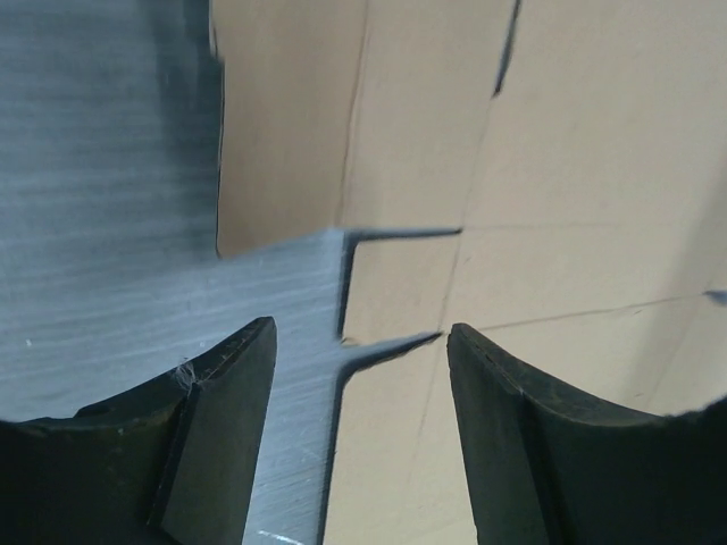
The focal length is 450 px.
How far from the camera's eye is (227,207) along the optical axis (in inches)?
6.39

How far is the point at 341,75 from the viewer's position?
0.159 metres

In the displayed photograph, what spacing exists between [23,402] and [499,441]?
16.9 centimetres

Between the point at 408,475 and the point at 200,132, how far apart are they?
0.238 m

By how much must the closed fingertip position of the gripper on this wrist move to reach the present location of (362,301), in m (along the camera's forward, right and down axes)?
(0.057, 0.002, -0.004)

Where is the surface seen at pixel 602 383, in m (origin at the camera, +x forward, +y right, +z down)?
(0.343, 0.185, 0.085)

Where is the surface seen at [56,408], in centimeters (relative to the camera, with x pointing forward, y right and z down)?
(16.7, -11.7, 5.1)

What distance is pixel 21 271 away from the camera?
5.62 inches

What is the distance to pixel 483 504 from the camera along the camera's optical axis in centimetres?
10.5

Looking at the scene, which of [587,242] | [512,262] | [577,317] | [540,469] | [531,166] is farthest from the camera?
[577,317]

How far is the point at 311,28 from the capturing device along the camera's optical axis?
14.8cm

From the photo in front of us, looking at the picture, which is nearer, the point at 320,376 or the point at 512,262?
the point at 320,376

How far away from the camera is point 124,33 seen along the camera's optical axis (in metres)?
0.128

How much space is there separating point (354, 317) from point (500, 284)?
0.086 meters

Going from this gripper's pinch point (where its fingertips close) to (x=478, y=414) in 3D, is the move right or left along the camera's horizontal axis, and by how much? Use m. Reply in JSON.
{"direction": "right", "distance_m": 0.030}

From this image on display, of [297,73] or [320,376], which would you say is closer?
[297,73]

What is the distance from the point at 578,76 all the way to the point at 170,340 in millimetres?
214

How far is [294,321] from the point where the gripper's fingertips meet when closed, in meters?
0.055

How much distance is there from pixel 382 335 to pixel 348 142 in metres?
0.097

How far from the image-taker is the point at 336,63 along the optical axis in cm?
15.6

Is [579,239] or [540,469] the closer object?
[540,469]

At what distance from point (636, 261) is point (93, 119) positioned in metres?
0.308

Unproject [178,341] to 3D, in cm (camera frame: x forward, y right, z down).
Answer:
(17.7, -7.4, 2.7)

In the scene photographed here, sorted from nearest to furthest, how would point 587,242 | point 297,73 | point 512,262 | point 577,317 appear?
1. point 297,73
2. point 512,262
3. point 587,242
4. point 577,317

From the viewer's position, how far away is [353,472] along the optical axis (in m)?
0.260

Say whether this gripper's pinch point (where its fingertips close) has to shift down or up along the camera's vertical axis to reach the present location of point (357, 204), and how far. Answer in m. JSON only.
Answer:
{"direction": "up", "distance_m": 0.046}

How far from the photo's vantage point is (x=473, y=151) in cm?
19.7
